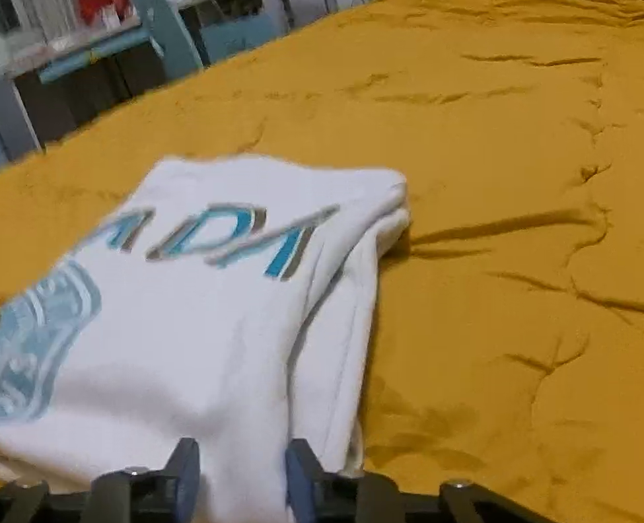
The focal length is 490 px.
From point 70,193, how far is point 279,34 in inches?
65.32

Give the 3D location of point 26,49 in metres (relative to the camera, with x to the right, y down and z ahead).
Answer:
(-1.619, -1.304, 2.305)

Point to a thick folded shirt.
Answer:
[196,351]

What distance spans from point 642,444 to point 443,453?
8.7 centimetres

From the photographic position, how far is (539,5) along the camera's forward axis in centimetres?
114.7

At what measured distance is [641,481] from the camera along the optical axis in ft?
0.484

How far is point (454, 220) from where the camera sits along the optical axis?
31.3cm

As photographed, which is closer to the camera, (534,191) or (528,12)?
(534,191)

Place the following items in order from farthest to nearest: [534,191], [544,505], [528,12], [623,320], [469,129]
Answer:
[528,12] → [469,129] → [534,191] → [623,320] → [544,505]

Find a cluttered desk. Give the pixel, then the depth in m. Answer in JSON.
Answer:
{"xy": [90, 47], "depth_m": 2.060}

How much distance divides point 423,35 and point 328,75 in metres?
0.376

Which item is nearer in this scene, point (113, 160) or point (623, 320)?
point (623, 320)

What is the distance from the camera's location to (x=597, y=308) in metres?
0.234

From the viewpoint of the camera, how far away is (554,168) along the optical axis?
0.358 metres

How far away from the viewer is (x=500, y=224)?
30.3 centimetres

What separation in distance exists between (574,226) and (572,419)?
15.1cm

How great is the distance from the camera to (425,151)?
424 mm

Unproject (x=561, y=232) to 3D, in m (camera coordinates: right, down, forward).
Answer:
(0.151, -0.022, 0.287)

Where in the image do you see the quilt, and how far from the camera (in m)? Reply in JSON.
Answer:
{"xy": [546, 186], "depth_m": 0.333}

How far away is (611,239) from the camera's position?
27.4 cm
